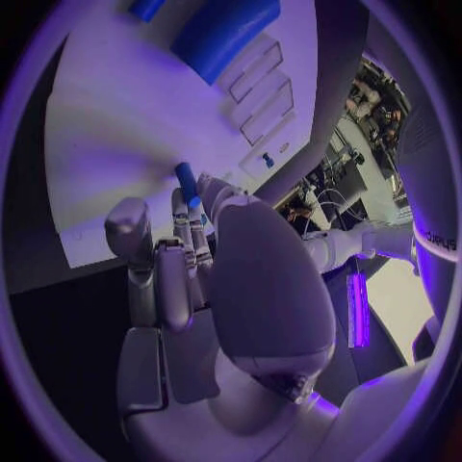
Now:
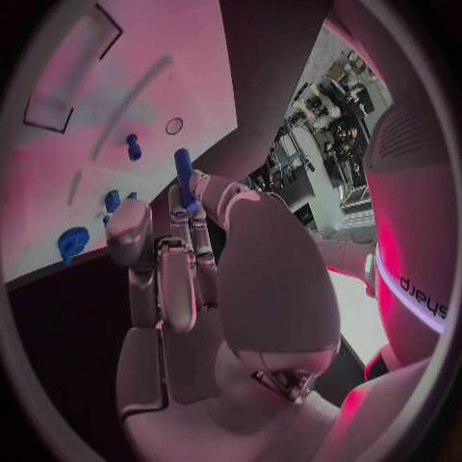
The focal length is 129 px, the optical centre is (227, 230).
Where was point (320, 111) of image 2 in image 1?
[360, 98]
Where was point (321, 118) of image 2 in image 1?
[363, 106]
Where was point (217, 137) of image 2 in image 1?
[296, 150]
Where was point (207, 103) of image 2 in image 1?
[298, 132]
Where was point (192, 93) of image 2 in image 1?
[294, 128]
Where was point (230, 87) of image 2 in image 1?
[310, 120]
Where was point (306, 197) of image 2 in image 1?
[358, 192]
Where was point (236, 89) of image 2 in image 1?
[312, 120]
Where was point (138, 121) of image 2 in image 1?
[270, 145]
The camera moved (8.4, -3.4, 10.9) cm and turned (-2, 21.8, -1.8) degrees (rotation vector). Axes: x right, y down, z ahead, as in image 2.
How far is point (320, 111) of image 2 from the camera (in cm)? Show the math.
Same point in image 1: (360, 98)
Lens distortion: too large to triangulate
Estimated depth ≈ 152.5 cm
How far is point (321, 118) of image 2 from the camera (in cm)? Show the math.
Same point in image 1: (363, 106)
Lens distortion: too large to triangulate
Estimated depth ≈ 157.7 cm
